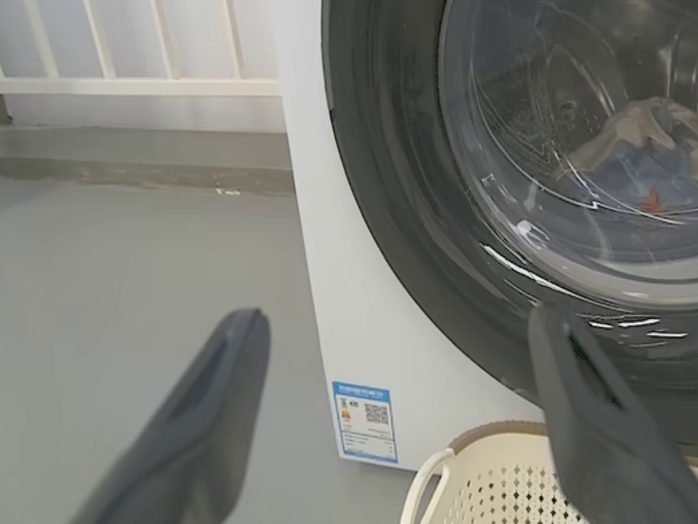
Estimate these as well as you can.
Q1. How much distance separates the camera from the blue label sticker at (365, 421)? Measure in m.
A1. Somewhere near 0.698 m.

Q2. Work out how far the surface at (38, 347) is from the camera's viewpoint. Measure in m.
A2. Roughly 1.063 m from the viewpoint.

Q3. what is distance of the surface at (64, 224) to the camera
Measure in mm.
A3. Depth: 1488 mm.

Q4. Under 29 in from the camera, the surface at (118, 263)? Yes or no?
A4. no

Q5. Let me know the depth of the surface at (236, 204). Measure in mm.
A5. It's about 1483 mm away.

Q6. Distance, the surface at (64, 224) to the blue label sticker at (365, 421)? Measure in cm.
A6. The distance is about 104.4 cm.

